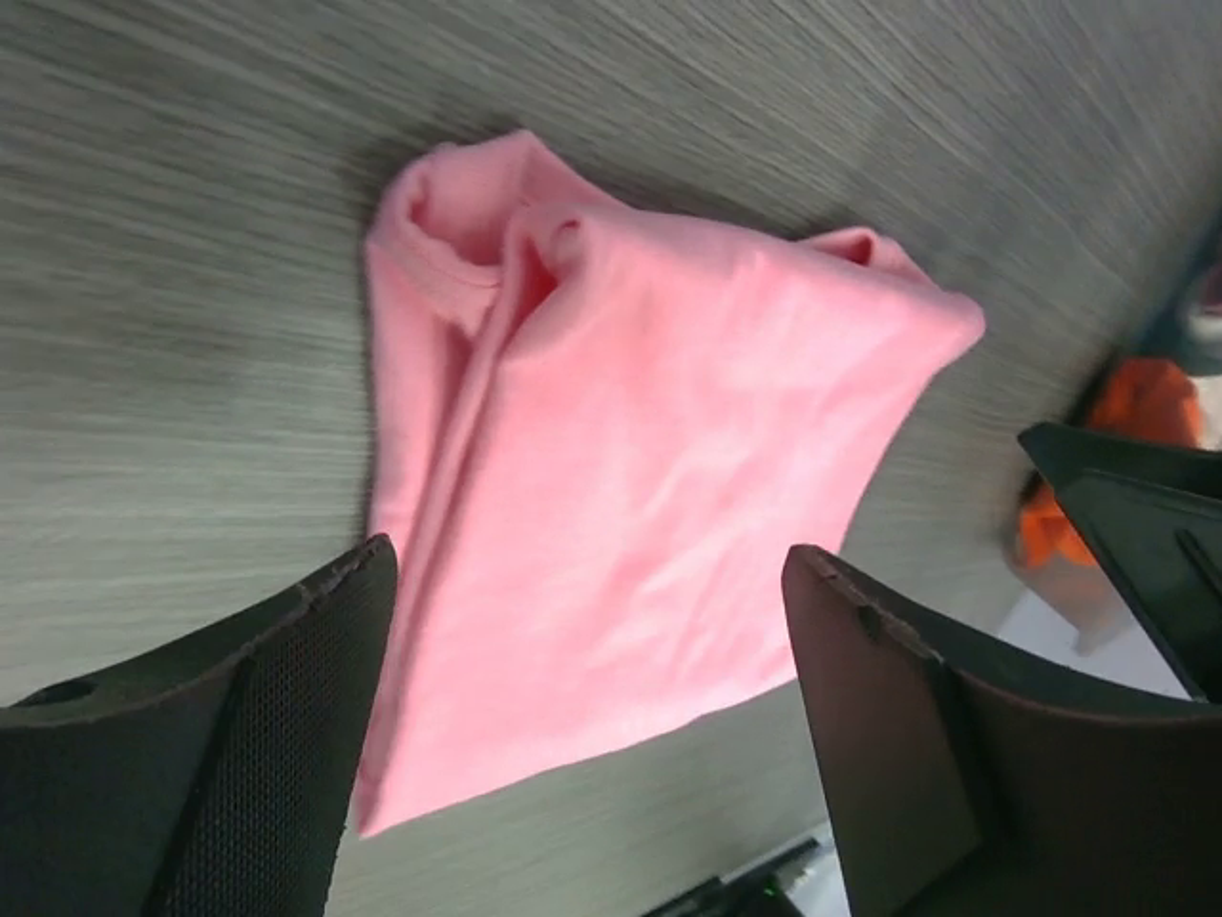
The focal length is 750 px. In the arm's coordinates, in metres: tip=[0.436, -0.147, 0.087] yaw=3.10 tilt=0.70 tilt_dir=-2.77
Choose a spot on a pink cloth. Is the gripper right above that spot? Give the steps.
Pink cloth: at (634, 402)
Where the gripper would land: (473, 445)
Gap right in the picture ≈ 0.043 m
Gap up in the picture ≈ 0.001 m
Picture right, in the arm's axes = (cos(yaw), sin(yaw)) = (cos(3.10), sin(3.10)) = (-0.999, 0.042)
Picture up, in the arm's axes = (-sin(yaw), cos(yaw)) = (-0.042, -0.999)
Move = gap right * picture right + gap up * picture up = 0.043 * (-0.999, 0.042) + 0.001 * (-0.042, -0.999) = (-0.043, 0.001) m
Goal = tip + move = (0.436, -0.147) + (-0.043, 0.001) = (0.393, -0.146) m
Length of the move = sqrt((-0.043)^2 + 0.001^2) = 0.043 m
Lined up (within 0.02 m)? 0.043 >= 0.02, so no
